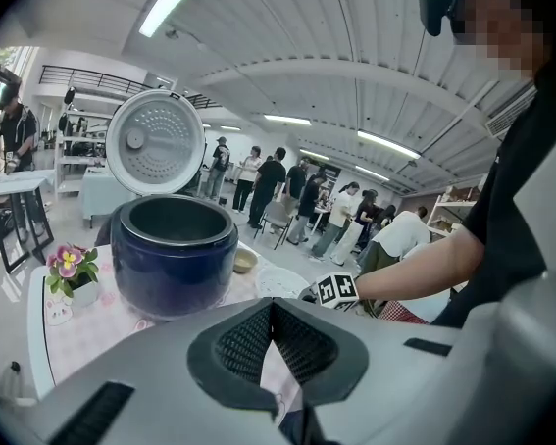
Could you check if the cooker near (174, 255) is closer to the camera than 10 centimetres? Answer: no
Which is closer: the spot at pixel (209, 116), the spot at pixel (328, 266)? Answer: the spot at pixel (328, 266)
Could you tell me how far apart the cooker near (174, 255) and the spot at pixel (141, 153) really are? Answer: ~28 centimetres
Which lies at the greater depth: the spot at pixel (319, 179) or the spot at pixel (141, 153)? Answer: the spot at pixel (319, 179)
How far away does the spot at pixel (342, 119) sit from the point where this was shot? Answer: ~276 centimetres
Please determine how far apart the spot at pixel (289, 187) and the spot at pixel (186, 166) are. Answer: ~261 centimetres
